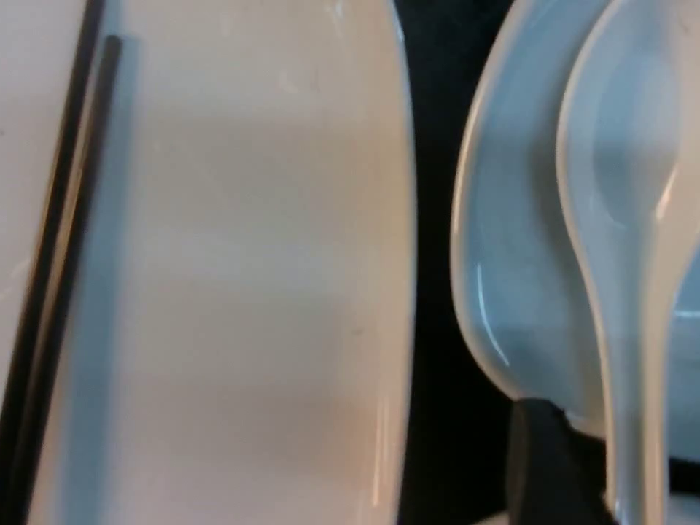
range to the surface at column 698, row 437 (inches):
6
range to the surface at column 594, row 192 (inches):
6
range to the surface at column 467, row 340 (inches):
7
